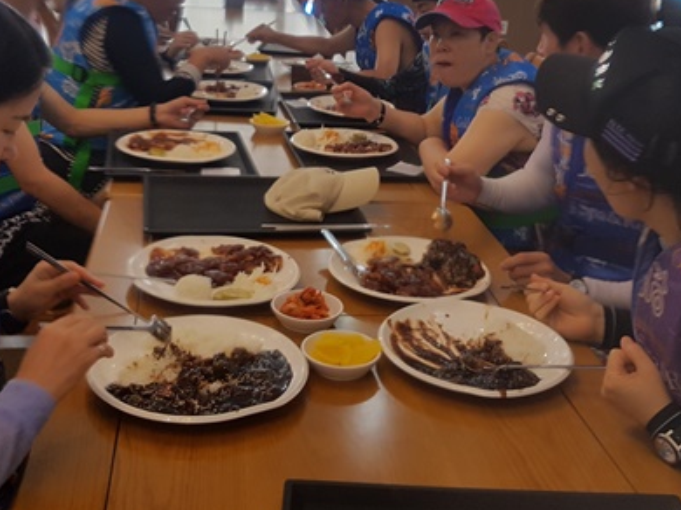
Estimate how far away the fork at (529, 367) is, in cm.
105.0
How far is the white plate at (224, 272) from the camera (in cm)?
129.3
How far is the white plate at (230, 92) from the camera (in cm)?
263.0
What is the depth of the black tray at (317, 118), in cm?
246.8
